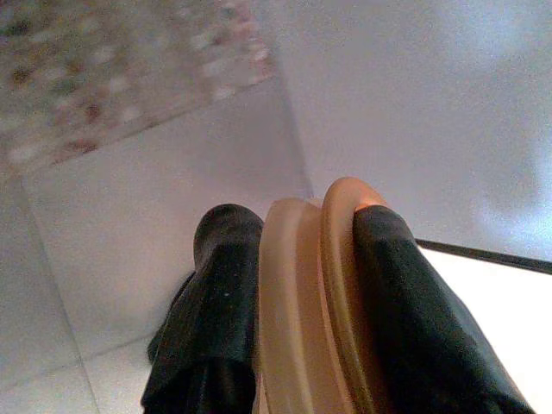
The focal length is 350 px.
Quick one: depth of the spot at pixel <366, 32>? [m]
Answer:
0.423
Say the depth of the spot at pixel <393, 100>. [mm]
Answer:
416
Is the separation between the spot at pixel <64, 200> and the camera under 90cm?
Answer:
yes
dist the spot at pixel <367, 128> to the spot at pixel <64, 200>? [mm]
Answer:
517
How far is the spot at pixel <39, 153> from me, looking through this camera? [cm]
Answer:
58.8
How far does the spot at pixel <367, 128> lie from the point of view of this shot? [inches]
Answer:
18.9
